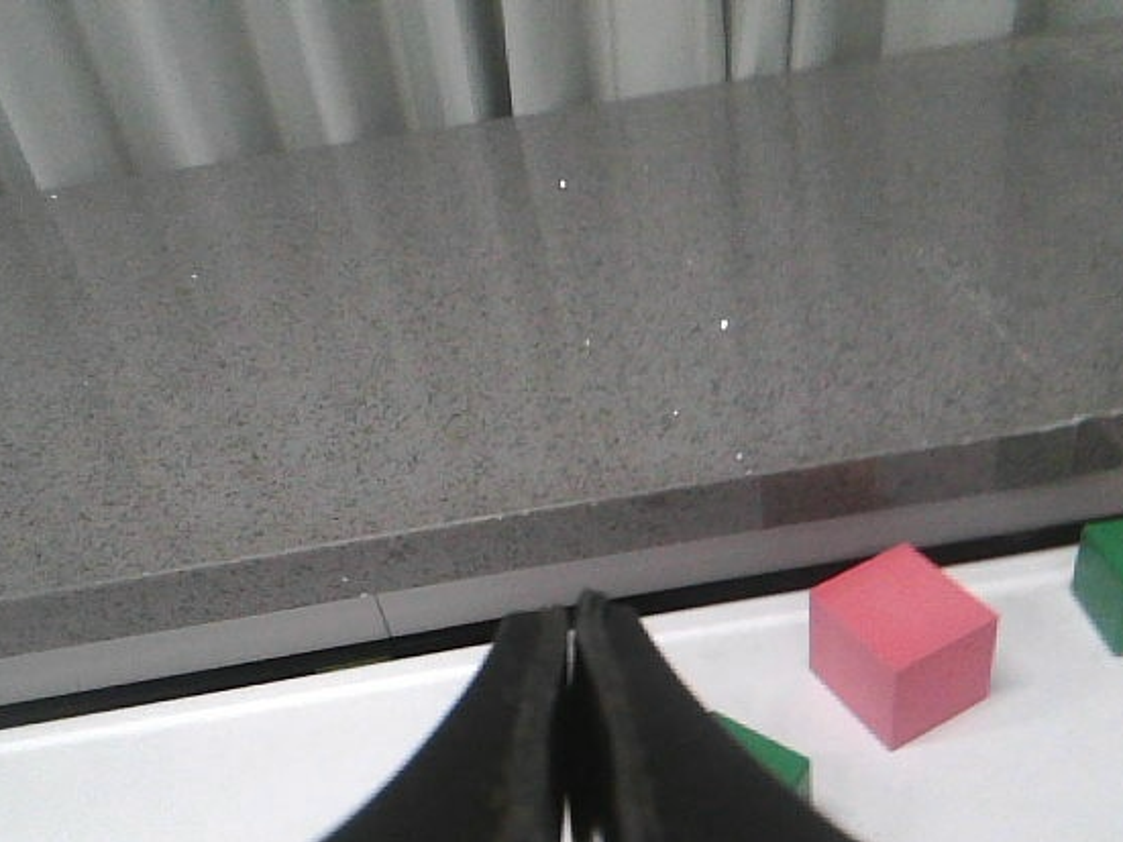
<question>I need the width of the pink cube at (903, 641).</question>
<answer>8.4 cm or so.</answer>
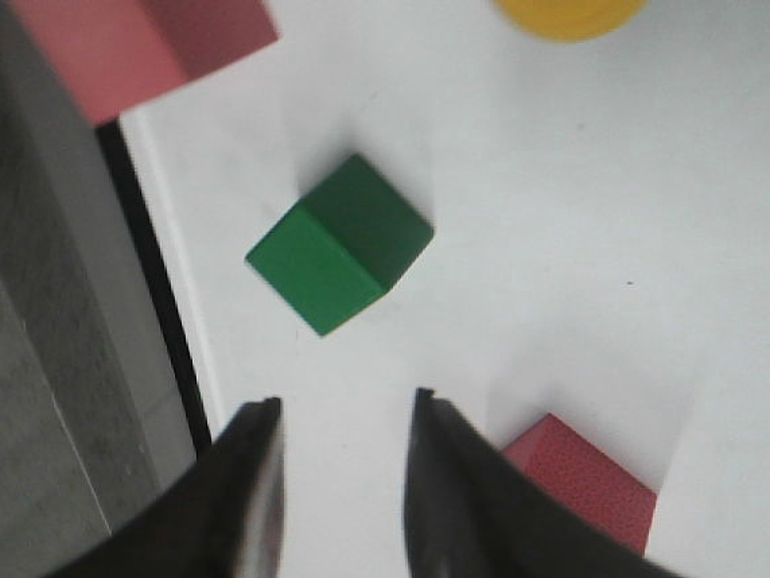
<question>I need the width of the green cube at (349, 239).</question>
<answer>6.1 cm or so.</answer>
